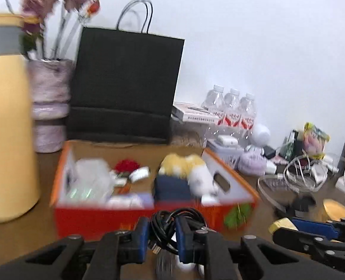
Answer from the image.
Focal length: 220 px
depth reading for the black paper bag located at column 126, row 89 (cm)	51.1
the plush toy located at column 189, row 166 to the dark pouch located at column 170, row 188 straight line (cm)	8.7
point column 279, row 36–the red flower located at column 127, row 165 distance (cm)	68.7
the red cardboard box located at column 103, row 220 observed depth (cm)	26.0
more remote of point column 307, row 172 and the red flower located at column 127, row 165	point column 307, row 172
